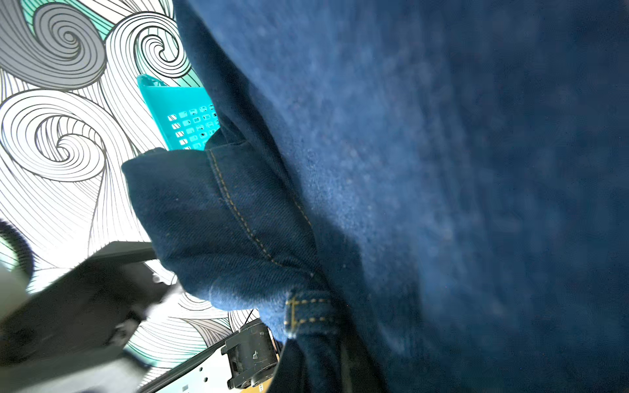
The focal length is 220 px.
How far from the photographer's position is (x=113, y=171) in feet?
1.726

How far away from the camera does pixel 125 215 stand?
56.1 centimetres

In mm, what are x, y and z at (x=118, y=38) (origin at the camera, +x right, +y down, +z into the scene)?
(-415, -309, 462)

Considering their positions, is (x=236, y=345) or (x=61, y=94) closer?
(x=236, y=345)

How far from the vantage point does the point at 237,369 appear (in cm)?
36.5

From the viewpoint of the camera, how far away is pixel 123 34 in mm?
464

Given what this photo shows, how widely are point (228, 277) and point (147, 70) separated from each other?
60.9 cm

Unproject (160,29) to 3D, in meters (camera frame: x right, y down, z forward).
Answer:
(-0.345, -0.343, 0.488)

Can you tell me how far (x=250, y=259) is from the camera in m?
0.099

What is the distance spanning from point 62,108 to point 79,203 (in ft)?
0.645

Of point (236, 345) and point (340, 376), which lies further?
point (236, 345)

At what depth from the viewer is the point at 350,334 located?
7.6 centimetres

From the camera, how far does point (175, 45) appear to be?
507 mm

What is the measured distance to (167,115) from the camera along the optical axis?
31.7cm

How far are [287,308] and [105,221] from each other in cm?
69.5

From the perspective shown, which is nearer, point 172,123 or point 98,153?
point 172,123

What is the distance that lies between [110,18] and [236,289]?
0.642 meters
